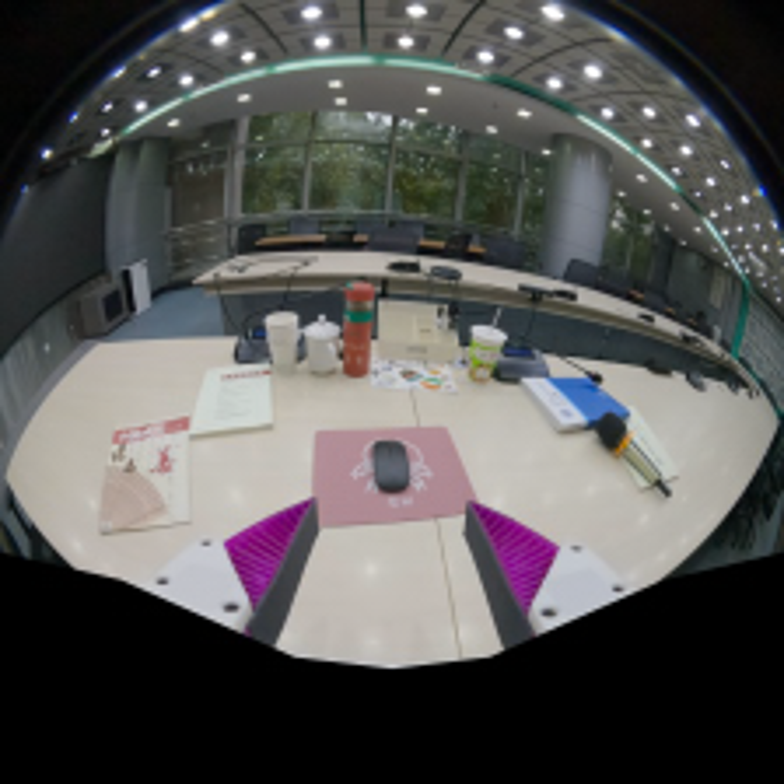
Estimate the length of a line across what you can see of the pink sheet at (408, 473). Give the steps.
Physical size ≈ 25.0 cm
Edge pixels: (315, 479), (462, 471)
Size in the image = √((462 - 315)² + (479 - 471)²) = 147 px
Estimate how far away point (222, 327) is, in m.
2.73
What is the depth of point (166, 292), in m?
3.96
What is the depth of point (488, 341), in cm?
69.7
